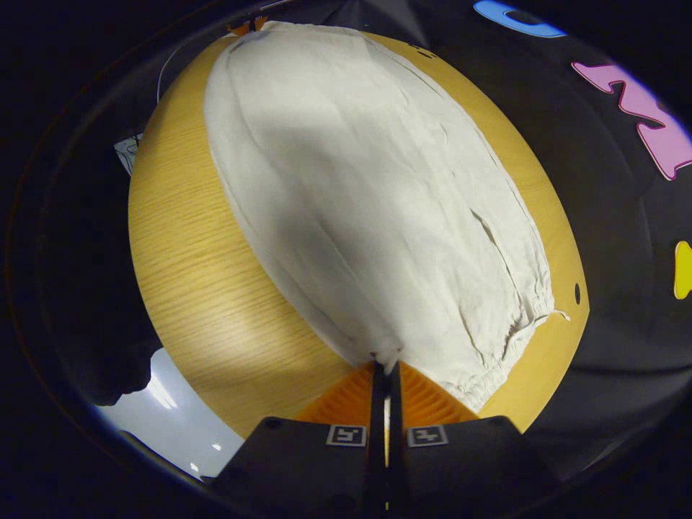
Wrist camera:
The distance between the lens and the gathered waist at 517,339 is 174 mm.
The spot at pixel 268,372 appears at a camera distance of 112 mm.
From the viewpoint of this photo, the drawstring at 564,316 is 262 mm away.
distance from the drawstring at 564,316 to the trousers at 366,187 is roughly 425 mm
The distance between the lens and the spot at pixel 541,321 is 197 mm.
